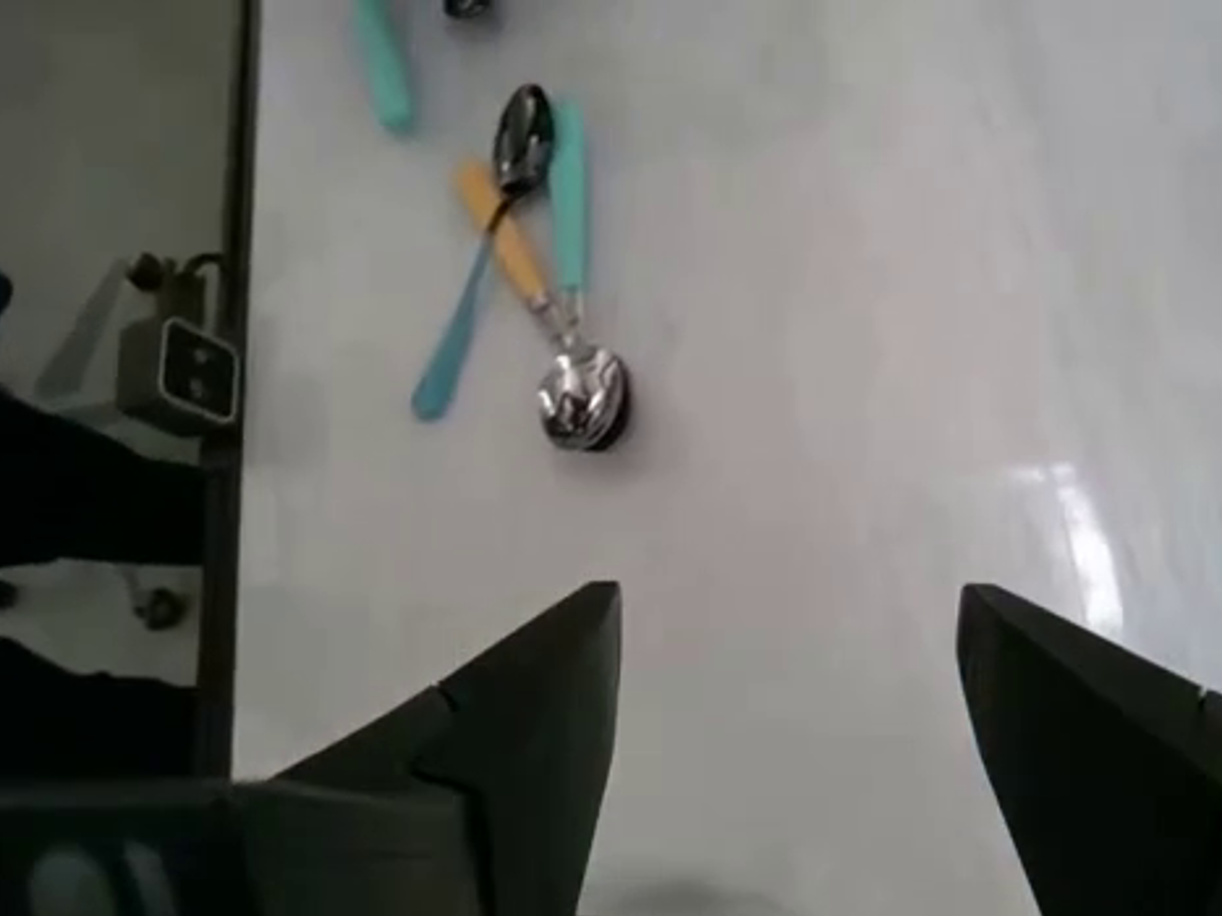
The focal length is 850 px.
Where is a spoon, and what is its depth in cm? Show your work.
Pixel: (527, 116)
Edge pixels: (438, 416), (541, 89)
Size in pixels = sqrt((541 - 438)^2 + (416 - 89)^2) = 343 px
True size ≈ 16.9 cm
Depth = focal length * true size / size in pixels = 850 * 16.9 / 343 = 41.9 cm
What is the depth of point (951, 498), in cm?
34.7
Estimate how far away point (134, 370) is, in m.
0.39
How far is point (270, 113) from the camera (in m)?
0.48
